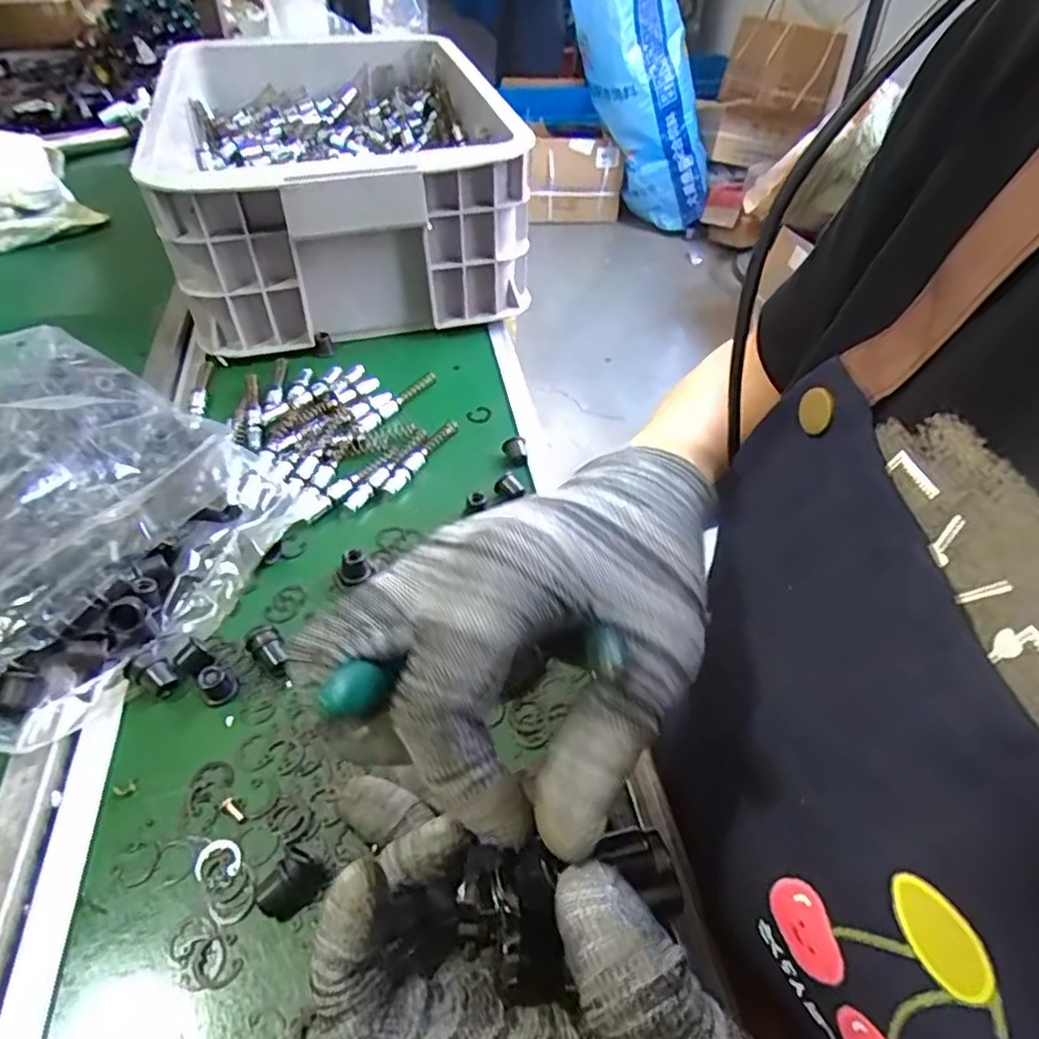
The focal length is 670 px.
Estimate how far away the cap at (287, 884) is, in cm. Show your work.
Edges: (315, 858), (266, 916)
Physical size ≈ 3.2 cm
Size in the image = sqrt((315 - 266)^2 + (916 - 858)^2) = 76 px
Depth = focal length * physical size / size in the image = 670 * 3.2 / 76 = 28.2 cm
